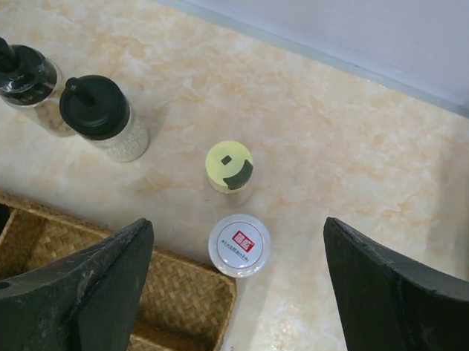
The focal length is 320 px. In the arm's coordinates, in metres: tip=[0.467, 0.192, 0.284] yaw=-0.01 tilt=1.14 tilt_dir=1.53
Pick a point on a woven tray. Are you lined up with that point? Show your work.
Woven tray: pixel (188, 293)
Going straight down, the gripper lands at: (228, 246)
Error right in the picture ≈ -0.045 m
Error up in the picture ≈ -0.049 m
Picture right, in the arm's axes = (cos(yaw), sin(yaw)) = (cos(-0.01), sin(-0.01)) = (1.000, -0.010)
Picture up, in the arm's axes = (-sin(yaw), cos(yaw)) = (0.010, 1.000)
Move = error right × picture right + error up × picture up = -0.045 × (1.000, -0.010) + (-0.049) × (0.010, 1.000) = (-0.045, -0.049) m
Target = tip + move = (0.467, 0.192) + (-0.045, -0.049) = (0.422, 0.143) m
Length of the move = √((-0.045)² + (-0.049)²) = 0.067 m
Lined up (within 0.02 m)? 0.067 ≥ 0.02, so no
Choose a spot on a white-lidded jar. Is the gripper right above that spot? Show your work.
White-lidded jar: pixel (238, 245)
Going straight down, the gripper lands at: (228, 246)
Error right in the picture ≈ 0.010 m
Error up in the picture ≈ 0.002 m
Picture right, in the arm's axes = (cos(yaw), sin(yaw)) = (cos(-0.01), sin(-0.01)) = (1.000, -0.010)
Picture up, in the arm's axes = (-sin(yaw), cos(yaw)) = (0.010, 1.000)
Move = error right × picture right + error up × picture up = 0.010 × (1.000, -0.010) + 0.002 × (0.010, 1.000) = (0.010, 0.002) m
Target = tip + move = (0.467, 0.192) + (0.010, 0.002) = (0.477, 0.194) m
Length of the move = √(0.010² + 0.002²) = 0.010 m
Lined up (within 0.02 m)? 0.010 < 0.02, so yes
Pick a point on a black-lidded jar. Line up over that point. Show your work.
Black-lidded jar: pixel (24, 77)
Going straight down, the gripper lands at: (228, 246)
Error right in the picture ≈ -0.202 m
Error up in the picture ≈ 0.160 m
Picture right, in the arm's axes = (cos(yaw), sin(yaw)) = (cos(-0.01), sin(-0.01)) = (1.000, -0.010)
Picture up, in the arm's axes = (-sin(yaw), cos(yaw)) = (0.010, 1.000)
Move = error right × picture right + error up × picture up = -0.202 × (1.000, -0.010) + 0.160 × (0.010, 1.000) = (-0.200, 0.162) m
Target = tip + move = (0.467, 0.192) + (-0.200, 0.162) = (0.267, 0.354) m
Length of the move = √((-0.200)² + 0.162²) = 0.257 m
Lined up already (within 0.02 m)? 0.257 ≥ 0.02, so no
